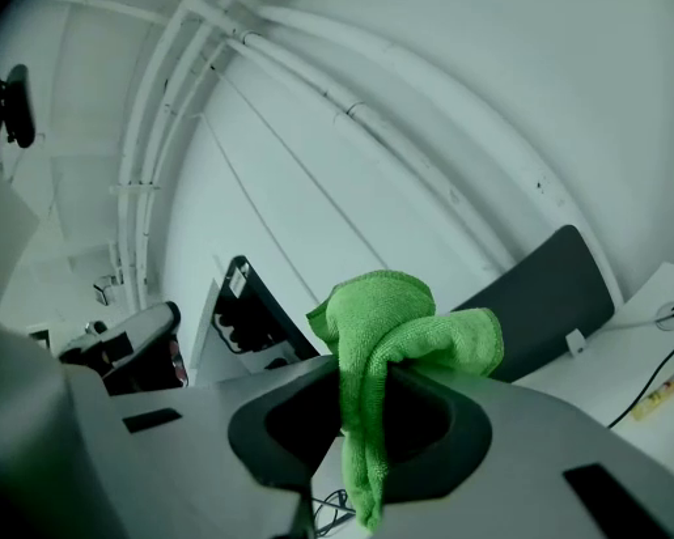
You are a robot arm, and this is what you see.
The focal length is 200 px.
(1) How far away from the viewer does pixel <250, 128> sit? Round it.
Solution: 78 centimetres
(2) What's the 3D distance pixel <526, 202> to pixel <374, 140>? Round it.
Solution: 40 centimetres
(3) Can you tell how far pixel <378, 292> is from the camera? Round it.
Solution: 10 centimetres
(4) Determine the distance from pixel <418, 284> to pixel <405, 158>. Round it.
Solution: 41 centimetres
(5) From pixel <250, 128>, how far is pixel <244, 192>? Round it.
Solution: 31 centimetres
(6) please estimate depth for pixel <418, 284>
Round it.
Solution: 11 centimetres
